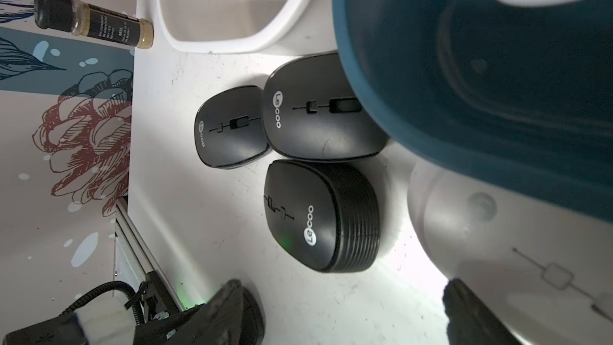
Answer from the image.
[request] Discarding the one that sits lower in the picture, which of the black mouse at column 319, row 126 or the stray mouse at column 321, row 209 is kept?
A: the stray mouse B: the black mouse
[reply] B
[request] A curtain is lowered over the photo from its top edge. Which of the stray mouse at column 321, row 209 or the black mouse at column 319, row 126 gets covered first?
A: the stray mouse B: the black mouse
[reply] B
